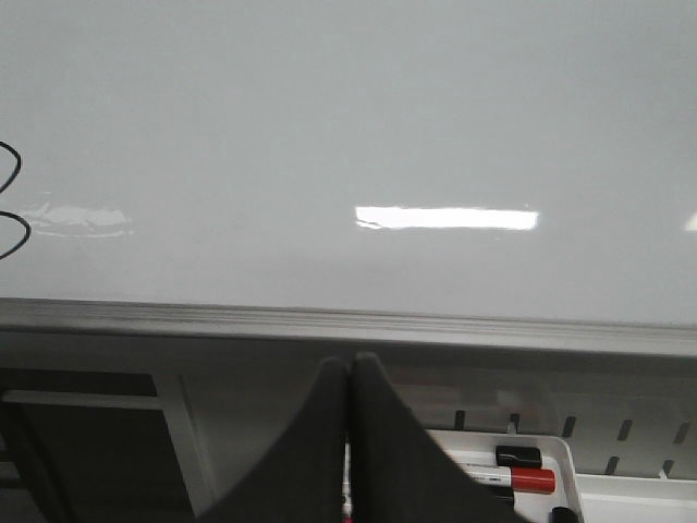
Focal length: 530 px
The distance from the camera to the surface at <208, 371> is 38.9 centimetres.
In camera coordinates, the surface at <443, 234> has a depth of 31.0 centimetres.
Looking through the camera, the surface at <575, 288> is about 30.3 centimetres away.
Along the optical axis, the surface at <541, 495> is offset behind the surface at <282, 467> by 31.4 centimetres.
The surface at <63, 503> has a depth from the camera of 51.4 centimetres.
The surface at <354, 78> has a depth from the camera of 31.1 centimetres.
